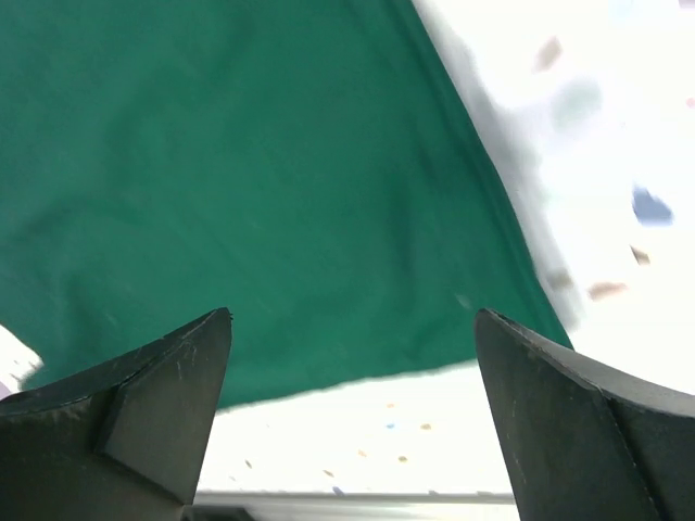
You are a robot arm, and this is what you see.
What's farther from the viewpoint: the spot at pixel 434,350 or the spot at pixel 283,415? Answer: The spot at pixel 283,415 is more distant.
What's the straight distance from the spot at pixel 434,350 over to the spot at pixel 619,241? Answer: About 12 centimetres.
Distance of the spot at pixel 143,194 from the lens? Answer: The depth is 29 centimetres.
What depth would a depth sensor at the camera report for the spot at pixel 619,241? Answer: It's about 19 centimetres away.
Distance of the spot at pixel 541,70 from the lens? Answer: Looks like 16 centimetres.
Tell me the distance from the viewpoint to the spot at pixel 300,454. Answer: That's 42 centimetres.
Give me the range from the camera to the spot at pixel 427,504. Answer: Close to 38 centimetres.
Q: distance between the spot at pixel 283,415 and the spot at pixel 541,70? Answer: Estimated: 34 centimetres.
